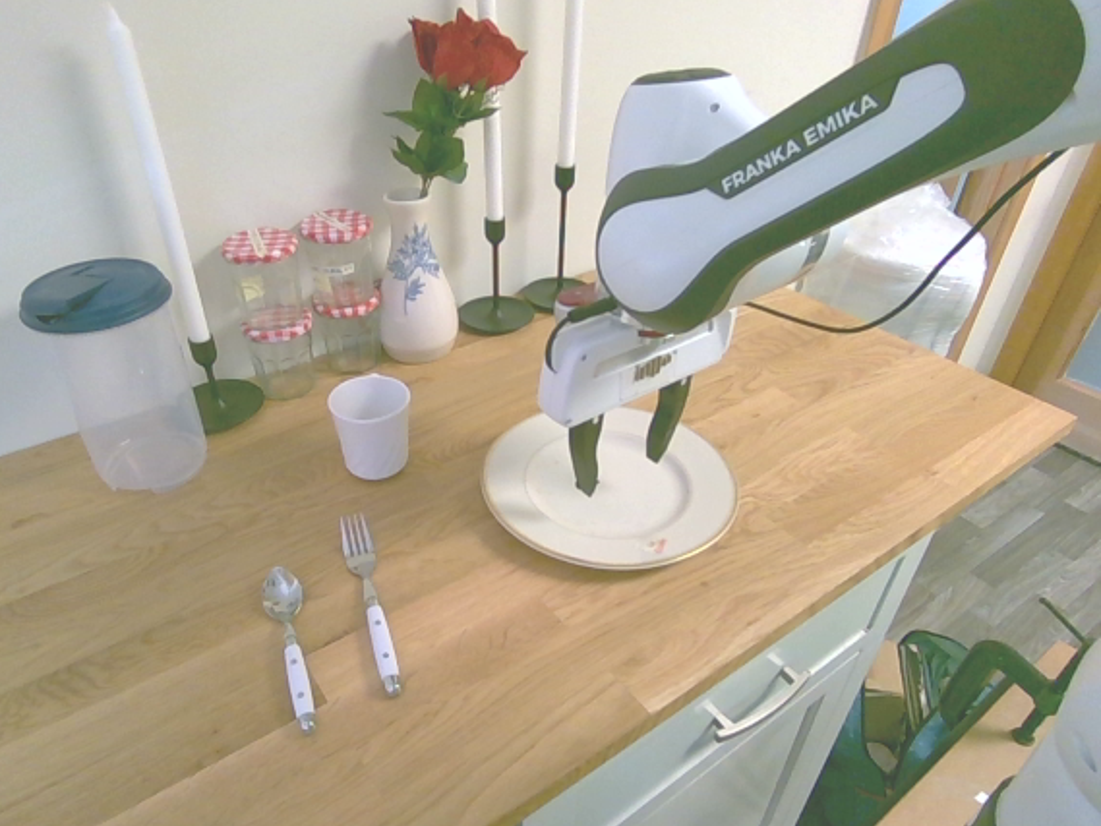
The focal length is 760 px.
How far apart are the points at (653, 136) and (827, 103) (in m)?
0.173
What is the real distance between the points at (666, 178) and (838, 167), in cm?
9.4
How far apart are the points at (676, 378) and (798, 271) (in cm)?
19.5
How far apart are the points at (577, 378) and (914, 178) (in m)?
0.284
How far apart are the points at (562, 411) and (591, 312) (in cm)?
7.9
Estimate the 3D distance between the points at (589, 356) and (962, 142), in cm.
29.6
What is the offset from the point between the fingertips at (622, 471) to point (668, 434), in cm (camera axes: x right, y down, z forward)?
4.2, -3.5, -0.6
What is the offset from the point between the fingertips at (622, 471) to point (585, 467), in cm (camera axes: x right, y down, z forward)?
-4.1, -0.5, -4.5
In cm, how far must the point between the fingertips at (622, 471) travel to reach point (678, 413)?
7.5
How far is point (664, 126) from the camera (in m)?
0.504
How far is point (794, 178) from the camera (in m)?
0.369
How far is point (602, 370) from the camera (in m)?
0.605
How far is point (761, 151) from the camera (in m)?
0.376
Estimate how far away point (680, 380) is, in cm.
68.0
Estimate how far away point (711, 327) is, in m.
0.660
